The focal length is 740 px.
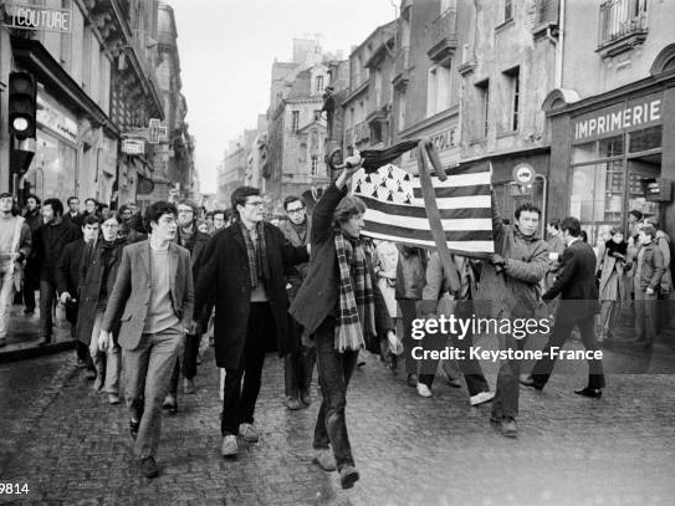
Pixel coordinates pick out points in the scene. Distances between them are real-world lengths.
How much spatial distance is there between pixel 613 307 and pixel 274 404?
24.5ft

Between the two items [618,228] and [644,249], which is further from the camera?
[618,228]

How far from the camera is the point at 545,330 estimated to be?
7.23 m

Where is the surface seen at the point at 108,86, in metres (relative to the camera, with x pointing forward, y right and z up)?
(27.13, -8.37, 6.09)

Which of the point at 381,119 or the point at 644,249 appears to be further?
the point at 381,119

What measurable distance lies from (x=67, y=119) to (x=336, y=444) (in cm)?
1747

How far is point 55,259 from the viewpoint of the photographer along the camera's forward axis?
31.0ft

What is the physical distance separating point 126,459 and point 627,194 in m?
13.1

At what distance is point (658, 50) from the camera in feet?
48.6

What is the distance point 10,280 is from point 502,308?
6.15m

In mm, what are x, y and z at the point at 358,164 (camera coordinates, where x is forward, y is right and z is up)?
(4576, 130, 542)

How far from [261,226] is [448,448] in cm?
222

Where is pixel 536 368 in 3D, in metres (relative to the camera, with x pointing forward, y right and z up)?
(8.01, 2.13, -1.24)

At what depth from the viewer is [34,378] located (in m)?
7.96

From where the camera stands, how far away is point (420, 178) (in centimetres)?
574

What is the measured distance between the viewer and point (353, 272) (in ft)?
16.6

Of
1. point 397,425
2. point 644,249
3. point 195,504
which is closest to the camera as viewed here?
point 195,504

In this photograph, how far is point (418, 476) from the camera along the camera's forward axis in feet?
16.2

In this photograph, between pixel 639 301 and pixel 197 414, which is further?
pixel 639 301

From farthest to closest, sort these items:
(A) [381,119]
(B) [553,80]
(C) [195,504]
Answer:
1. (A) [381,119]
2. (B) [553,80]
3. (C) [195,504]

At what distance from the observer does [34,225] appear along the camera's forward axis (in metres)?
12.0

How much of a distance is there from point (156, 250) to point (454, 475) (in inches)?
101

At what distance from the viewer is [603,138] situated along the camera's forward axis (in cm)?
1662
